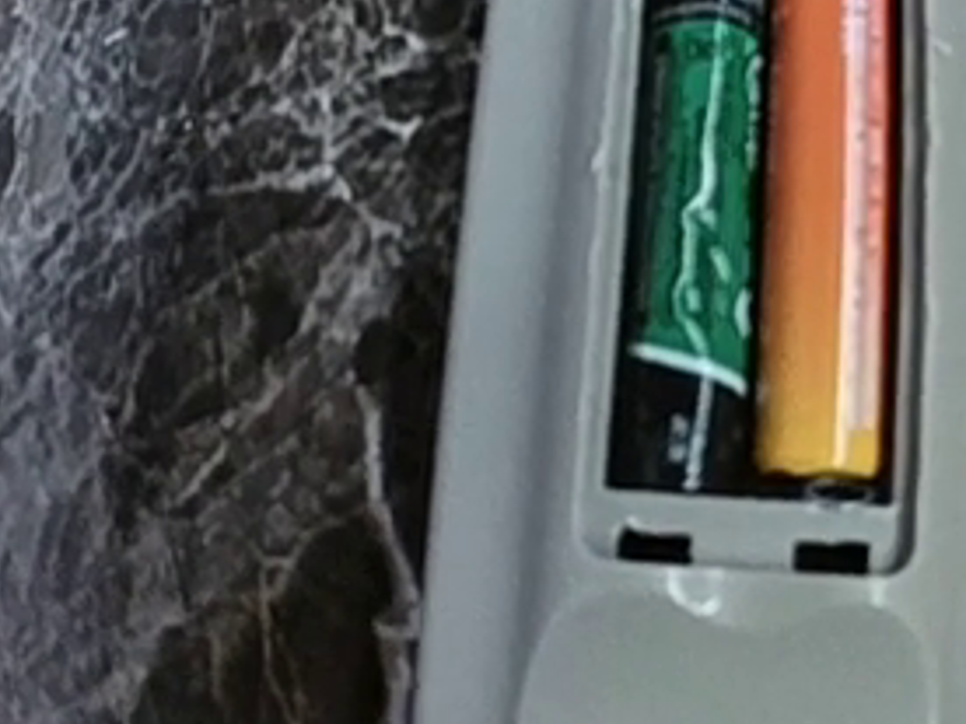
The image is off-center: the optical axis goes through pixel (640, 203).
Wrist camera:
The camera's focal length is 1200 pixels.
Could you estimate the x, y, z coordinates of the orange battery relative to the camera? I'd like them in m, and the axes are x right, y down, z forward.
(0.015, -0.007, 0.093)
Determine the vector, in m, from the camera's origin to the green label, with components along x right, y down, z forward.
(0.005, -0.012, 0.095)
